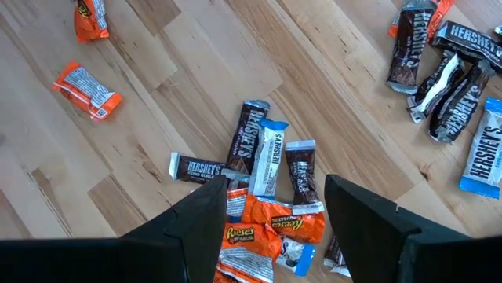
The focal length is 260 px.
- Image vertical correction to aim the jaws at the orange wrapper located at (x=302, y=227): down
- the orange wrapper located at (x=302, y=227) L/R of the fingertips: right
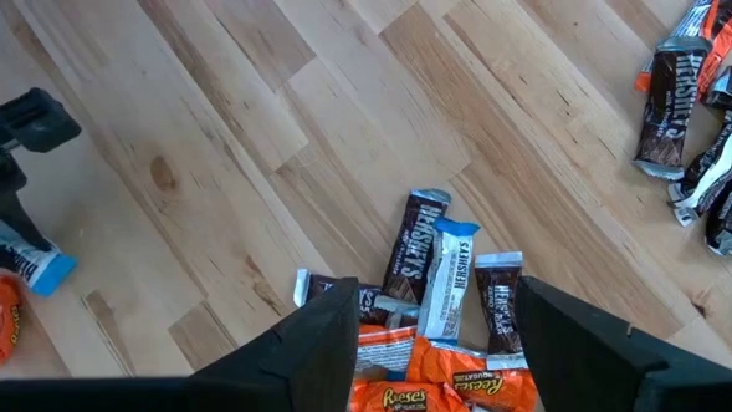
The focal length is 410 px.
- Image vertical correction to aim the jaws at the orange wrapper located at (x=501, y=390): down
- the orange wrapper located at (x=501, y=390) L/R of the fingertips: right
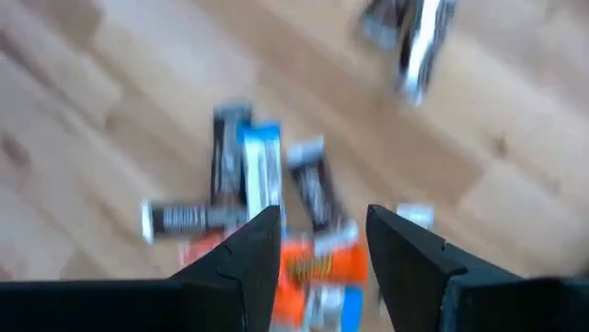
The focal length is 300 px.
- Image vertical correction to aim the jaws at the dark brown foil-wrapped candy bar located at (x=170, y=219): down
- the dark brown foil-wrapped candy bar located at (x=170, y=219) L/R of the fingertips: left
